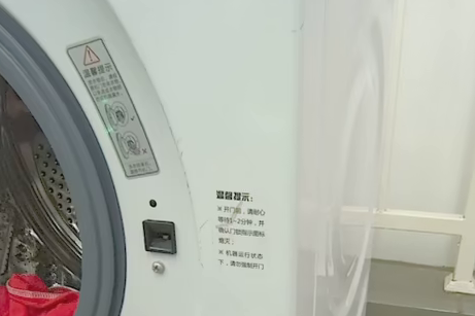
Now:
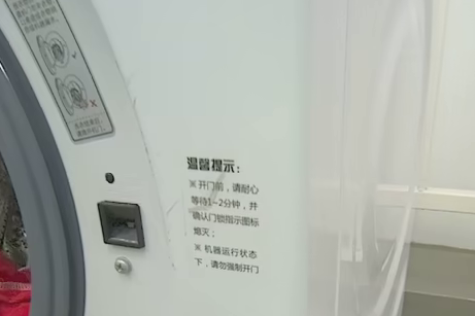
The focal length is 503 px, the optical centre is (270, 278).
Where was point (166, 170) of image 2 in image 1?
[201, 199]
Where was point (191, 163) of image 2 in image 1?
[219, 194]
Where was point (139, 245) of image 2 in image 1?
[172, 252]
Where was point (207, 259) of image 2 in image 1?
[227, 260]
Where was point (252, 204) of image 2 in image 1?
[261, 222]
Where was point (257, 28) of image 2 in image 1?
[267, 111]
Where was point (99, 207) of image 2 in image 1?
[143, 224]
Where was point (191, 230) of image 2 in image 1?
[217, 239]
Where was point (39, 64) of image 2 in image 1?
[105, 123]
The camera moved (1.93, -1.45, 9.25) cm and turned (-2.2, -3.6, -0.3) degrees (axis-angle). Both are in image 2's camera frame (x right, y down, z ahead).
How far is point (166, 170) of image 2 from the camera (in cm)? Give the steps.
Same point in image 1: (201, 199)
Lens distortion: small
With the camera's turn undone = (201, 199) rotated by (2.2, 3.6, 0.3) degrees = (233, 179)
Parallax in x = 233 − 166 = 67 px
Pixels from centre = 233 − 270 = -37 px
Depth = (focal length × move right − pixels from centre × move ahead) ÷ parallax = (503 × 1.93 − (-37) × 9.25) ÷ 67 = (970.79 − (-342.25)) ÷ 67 = 1313.04 ÷ 67 = 19.6 cm
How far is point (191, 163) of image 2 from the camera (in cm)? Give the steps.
Same point in image 1: (219, 194)
Lens distortion: small
With the camera's turn undone = (219, 194) rotated by (2.2, 3.6, 0.3) degrees = (251, 174)
Parallax in x = 251 − 191 = 60 px
Pixels from centre = 251 − 270 = -19 px
Depth = (focal length × move right − pixels from centre × move ahead) ÷ parallax = (503 × 1.93 − (-19) × 9.25) ÷ 60 = (970.79 − (-175.75)) ÷ 60 = 1146.54 ÷ 60 = 19.1 cm
